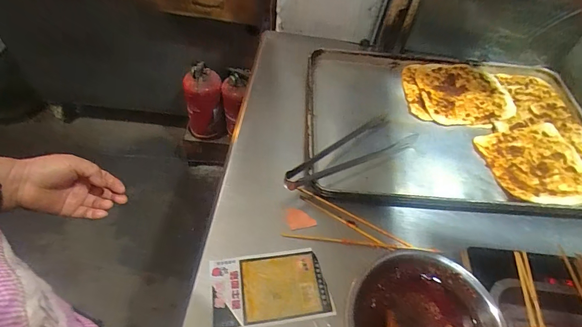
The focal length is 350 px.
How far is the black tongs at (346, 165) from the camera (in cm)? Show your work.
Edges: (284, 182), (417, 134)
Physical size ≈ 26.6 cm
Size in pixels = sqrt((417 - 284)^2 + (182 - 134)^2) = 141 px
Distance = focal length * physical size / size in pixels = 350 * 26.6 / 141 = 66.0 cm
